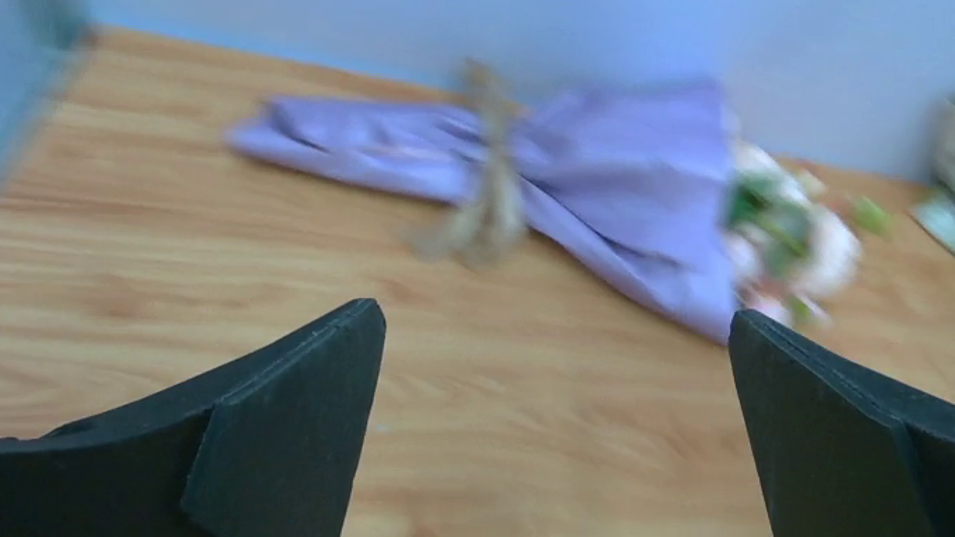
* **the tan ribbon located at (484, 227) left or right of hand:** Left.
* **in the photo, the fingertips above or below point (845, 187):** Below.
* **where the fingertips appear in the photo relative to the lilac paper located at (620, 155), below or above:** Below.
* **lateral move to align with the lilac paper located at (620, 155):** Right: 48 millimeters.
